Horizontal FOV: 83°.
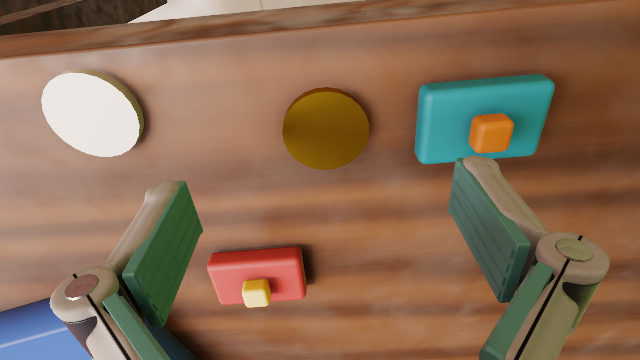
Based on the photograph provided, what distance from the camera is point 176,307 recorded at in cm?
26.8

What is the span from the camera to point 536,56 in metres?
0.169

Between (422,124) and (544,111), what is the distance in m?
0.056

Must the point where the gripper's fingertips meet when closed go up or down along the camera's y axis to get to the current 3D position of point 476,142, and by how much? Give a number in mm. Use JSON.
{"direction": "up", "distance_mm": 23}

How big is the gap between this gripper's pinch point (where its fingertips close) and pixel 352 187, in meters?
0.075

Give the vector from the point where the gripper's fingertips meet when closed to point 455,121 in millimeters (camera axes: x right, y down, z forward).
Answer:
(63, -33, 34)

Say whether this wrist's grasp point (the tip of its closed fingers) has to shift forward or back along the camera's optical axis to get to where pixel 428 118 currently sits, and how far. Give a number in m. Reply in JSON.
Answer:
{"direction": "forward", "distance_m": 0.033}

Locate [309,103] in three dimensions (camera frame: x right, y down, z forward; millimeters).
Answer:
(-5, -37, 173)

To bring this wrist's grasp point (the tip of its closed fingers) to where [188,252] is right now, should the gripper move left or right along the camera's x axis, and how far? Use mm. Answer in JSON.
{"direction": "left", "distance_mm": 47}

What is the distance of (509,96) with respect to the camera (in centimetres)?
16.4

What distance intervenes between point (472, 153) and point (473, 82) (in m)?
0.035

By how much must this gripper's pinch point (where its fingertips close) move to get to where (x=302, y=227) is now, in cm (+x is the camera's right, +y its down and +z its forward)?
(-1.2, 2.4, 9.0)

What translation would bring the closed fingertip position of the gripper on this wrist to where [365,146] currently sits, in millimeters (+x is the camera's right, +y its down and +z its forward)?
(24, -24, 58)

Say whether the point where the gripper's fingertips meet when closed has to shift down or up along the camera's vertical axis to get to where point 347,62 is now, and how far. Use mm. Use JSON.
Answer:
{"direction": "up", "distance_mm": 60}

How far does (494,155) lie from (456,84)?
4.3cm

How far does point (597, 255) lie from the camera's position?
3.38 inches

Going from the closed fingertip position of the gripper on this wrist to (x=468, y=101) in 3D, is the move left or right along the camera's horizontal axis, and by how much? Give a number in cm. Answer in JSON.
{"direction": "right", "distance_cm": 6.7}

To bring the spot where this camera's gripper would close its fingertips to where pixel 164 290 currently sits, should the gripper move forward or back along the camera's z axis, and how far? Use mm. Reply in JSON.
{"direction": "back", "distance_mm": 28}

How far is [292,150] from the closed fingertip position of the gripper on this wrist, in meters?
0.057

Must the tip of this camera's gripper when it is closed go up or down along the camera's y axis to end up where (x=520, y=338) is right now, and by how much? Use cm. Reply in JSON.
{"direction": "down", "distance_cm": 2.6}
